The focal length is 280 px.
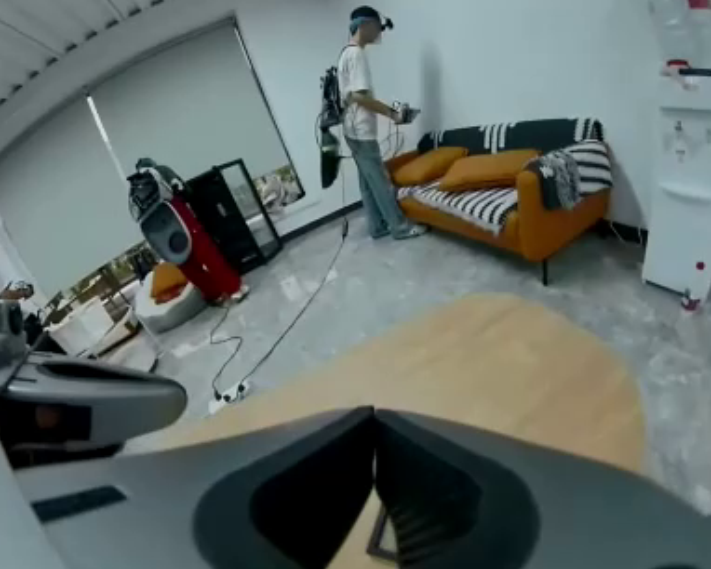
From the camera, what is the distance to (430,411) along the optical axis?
0.407 m

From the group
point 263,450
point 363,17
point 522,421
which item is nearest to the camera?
point 263,450

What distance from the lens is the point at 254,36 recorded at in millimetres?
2231

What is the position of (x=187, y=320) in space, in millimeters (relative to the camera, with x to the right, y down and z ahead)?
(-1478, 321, 2289)

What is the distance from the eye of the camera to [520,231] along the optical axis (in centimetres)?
105.5

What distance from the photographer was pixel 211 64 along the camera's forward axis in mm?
2307

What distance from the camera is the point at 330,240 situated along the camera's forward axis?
2.660 m

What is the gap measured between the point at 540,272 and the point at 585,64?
107.5 cm

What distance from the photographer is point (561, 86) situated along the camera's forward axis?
3.442ft

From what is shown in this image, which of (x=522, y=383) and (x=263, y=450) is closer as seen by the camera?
(x=263, y=450)

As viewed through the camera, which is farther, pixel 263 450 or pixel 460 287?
pixel 460 287

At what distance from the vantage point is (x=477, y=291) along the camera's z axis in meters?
1.289

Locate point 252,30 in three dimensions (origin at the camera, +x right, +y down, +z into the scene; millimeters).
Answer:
(-1109, -2576, 2197)

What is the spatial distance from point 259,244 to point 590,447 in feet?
9.758

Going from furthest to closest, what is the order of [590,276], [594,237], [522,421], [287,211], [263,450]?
[287,211]
[594,237]
[590,276]
[522,421]
[263,450]

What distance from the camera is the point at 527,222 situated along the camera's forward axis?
0.999 meters

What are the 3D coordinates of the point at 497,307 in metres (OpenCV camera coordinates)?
(0.293, 0.050, 0.534)

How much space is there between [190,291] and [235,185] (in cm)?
109.5

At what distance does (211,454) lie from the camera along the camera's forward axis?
0.226ft

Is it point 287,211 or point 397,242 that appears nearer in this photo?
point 397,242

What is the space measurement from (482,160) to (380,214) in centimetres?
95.9

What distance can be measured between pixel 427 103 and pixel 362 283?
1.636 m
